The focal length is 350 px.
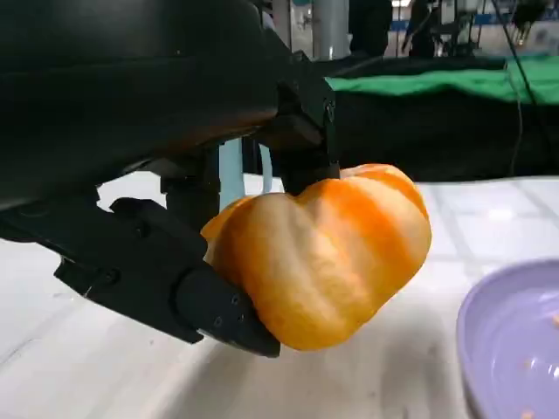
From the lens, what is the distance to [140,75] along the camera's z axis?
2.39 inches

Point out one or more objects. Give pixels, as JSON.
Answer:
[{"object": "roll", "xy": [322, 256]}]

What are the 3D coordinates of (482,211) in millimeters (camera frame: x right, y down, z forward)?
(198, 1, 341)

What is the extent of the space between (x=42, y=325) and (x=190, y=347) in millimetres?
105

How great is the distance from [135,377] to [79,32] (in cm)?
17.3

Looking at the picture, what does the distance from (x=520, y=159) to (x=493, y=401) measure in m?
0.54

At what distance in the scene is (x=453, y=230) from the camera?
0.31 meters

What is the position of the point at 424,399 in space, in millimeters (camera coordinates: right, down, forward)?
(64, 86, 155)

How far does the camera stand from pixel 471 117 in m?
0.56

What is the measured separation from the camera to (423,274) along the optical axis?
247 mm

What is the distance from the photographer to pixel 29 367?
0.19 m

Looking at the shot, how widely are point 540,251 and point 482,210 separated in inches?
3.31

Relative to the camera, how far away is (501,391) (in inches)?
5.82

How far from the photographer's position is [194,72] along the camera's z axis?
69 mm

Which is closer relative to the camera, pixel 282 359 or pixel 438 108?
pixel 282 359

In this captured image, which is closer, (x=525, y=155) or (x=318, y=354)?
(x=318, y=354)

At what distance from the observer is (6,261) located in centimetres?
29.9

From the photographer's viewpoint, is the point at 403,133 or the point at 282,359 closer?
the point at 282,359
